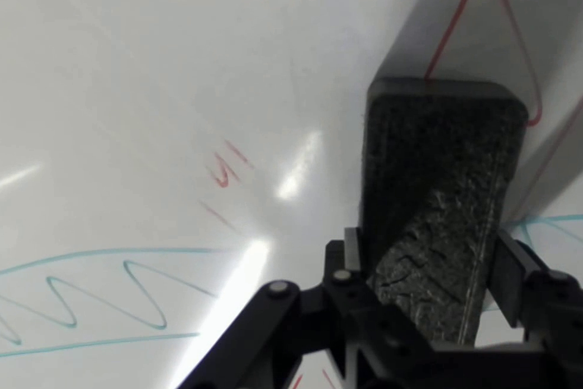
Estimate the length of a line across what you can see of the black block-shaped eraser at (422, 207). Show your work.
Real size: about 4.9 cm
Edges: (361, 202), (500, 215)
Apparent size = sqrt((500 - 361)^2 + (215 - 202)^2) = 140 px
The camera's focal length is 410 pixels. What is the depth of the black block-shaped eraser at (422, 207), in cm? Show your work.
Depth = focal length * real size / apparent size = 410 * 4.9 / 140 = 14.4 cm
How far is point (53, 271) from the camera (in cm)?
21.3
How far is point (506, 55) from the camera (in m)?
0.14
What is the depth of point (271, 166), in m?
0.17
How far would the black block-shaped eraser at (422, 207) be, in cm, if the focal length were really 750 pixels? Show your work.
Depth = focal length * real size / apparent size = 750 * 4.9 / 140 = 26.3 cm
